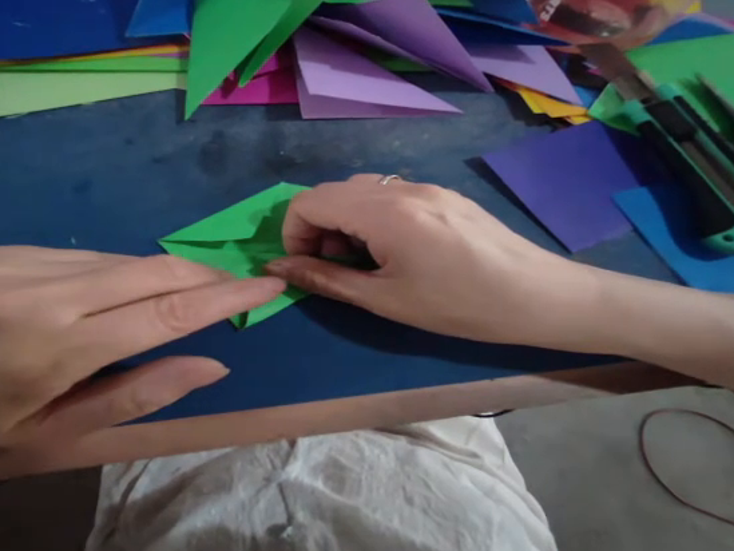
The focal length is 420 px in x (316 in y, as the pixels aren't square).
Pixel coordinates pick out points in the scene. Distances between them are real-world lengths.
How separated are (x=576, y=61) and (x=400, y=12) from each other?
0.142 metres

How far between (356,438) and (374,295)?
315 millimetres

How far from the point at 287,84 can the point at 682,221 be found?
24.7cm

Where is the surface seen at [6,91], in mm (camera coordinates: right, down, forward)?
(-218, -148, 206)

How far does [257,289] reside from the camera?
15.7 cm

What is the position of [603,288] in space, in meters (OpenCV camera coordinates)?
(0.082, 0.005, 0.168)

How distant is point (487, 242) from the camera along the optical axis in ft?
0.534

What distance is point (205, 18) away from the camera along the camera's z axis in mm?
231

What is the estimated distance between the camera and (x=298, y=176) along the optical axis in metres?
0.227

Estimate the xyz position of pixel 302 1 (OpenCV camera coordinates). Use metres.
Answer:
(-0.037, -0.219, 0.227)

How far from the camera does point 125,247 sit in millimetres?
191

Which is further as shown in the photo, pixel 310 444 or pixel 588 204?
pixel 310 444

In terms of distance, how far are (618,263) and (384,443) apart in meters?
0.306

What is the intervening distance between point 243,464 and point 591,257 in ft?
1.149

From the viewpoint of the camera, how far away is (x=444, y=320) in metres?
0.166

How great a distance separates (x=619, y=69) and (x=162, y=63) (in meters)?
0.290

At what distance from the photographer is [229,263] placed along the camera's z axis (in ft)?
0.657

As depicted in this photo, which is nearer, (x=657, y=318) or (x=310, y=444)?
(x=657, y=318)

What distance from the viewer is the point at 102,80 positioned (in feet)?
0.733

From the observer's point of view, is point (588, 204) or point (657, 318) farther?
point (588, 204)

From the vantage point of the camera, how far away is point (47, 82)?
21.4 cm

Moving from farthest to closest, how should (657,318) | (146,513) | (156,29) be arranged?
(146,513) > (156,29) > (657,318)

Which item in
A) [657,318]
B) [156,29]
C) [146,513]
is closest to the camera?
[657,318]
